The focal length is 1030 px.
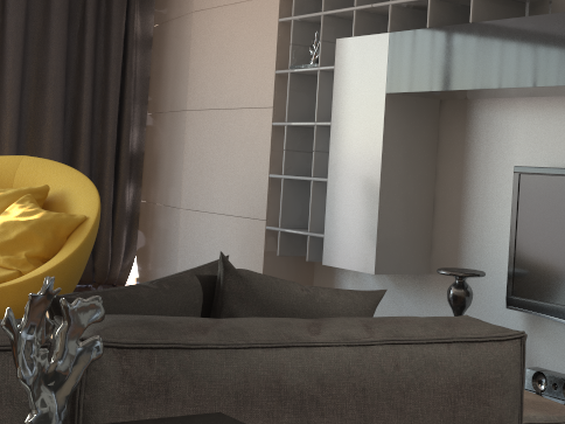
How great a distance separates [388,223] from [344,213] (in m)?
0.31

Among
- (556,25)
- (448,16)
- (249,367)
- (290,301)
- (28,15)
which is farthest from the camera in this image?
(28,15)

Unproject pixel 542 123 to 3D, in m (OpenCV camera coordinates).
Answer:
(1.27, -0.43, 4.93)

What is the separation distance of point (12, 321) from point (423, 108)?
4307mm

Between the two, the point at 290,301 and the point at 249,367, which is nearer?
the point at 249,367

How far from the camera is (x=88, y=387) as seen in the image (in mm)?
1987

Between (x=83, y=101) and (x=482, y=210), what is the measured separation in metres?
3.77

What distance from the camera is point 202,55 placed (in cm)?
714

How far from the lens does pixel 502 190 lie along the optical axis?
203 inches

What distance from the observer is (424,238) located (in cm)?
559

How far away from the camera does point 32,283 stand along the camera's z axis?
5274 mm

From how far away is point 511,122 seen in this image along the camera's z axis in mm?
5108

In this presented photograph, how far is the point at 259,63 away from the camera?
6486mm

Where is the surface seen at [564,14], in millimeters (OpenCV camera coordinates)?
(1216, -851, 4322)

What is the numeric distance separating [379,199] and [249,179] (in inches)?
53.7

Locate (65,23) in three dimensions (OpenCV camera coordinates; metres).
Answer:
(-1.60, -1.40, 7.77)

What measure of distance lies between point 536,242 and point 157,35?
14.1 feet

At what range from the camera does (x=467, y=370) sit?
2.30 meters

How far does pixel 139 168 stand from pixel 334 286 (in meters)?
2.56

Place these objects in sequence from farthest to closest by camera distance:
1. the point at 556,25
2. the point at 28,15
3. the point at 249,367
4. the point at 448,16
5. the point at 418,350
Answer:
1. the point at 28,15
2. the point at 448,16
3. the point at 556,25
4. the point at 418,350
5. the point at 249,367

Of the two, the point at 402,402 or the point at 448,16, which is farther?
the point at 448,16

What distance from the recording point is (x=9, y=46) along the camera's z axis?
24.7 feet

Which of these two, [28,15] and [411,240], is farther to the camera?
[28,15]
